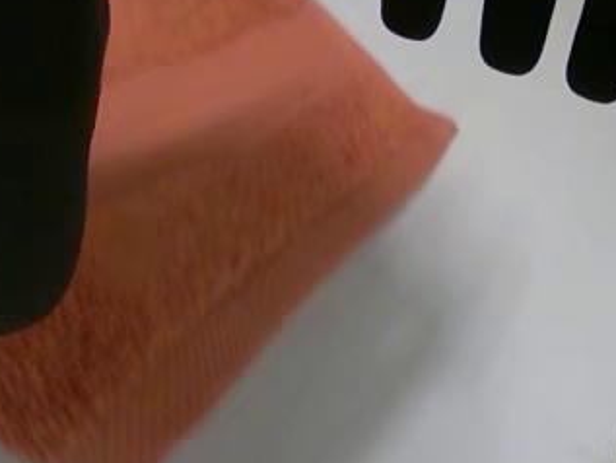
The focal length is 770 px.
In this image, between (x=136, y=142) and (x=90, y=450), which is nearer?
(x=90, y=450)

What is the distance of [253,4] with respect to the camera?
269mm

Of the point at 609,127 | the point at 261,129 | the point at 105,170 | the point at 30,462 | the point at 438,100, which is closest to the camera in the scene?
the point at 30,462

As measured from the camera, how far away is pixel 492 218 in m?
0.291

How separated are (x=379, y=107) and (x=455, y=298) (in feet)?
0.251

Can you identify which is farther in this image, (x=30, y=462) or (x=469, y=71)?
(x=469, y=71)

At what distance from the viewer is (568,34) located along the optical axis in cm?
46.8

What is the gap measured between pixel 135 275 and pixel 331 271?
0.060 meters

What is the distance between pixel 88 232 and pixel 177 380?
0.040 meters

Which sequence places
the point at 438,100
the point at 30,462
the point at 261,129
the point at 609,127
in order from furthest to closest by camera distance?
the point at 609,127, the point at 438,100, the point at 261,129, the point at 30,462

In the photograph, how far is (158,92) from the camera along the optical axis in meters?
0.221

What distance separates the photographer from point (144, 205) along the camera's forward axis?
0.197m

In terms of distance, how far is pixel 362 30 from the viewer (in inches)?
12.16

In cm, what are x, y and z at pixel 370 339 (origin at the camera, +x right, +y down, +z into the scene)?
(1.8, 3.1, 21.8)

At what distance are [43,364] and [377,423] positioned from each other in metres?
0.087

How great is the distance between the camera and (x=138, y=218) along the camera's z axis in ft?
0.633

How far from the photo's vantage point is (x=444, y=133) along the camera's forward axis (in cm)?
29.7

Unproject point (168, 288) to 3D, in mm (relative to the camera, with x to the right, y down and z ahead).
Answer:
(-33, 14, 187)

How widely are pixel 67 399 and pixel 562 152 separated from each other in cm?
27.9

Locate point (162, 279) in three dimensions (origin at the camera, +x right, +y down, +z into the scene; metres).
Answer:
(-0.034, 0.012, 0.188)

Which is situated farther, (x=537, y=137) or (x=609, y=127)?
(x=609, y=127)

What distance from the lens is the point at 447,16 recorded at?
365 mm

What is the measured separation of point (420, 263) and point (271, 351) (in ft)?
0.247
